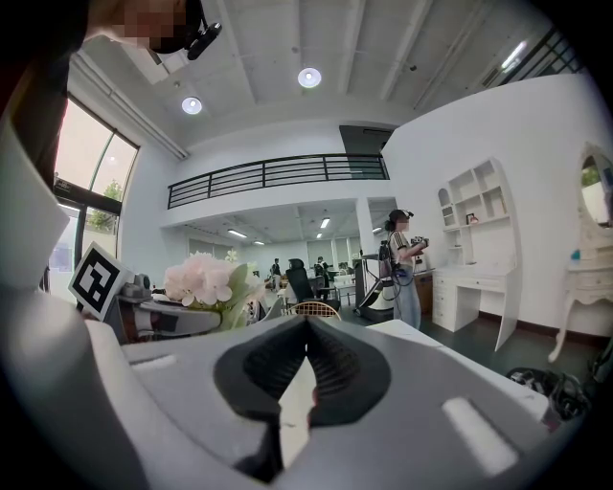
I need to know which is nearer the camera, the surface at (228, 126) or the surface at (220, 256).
the surface at (228, 126)
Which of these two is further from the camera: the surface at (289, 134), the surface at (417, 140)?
the surface at (289, 134)
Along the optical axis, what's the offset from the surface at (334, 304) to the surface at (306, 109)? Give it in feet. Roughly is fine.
5 feet
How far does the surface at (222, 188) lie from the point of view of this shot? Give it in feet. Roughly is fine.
11 feet
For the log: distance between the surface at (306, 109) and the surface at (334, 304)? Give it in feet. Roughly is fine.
17 feet
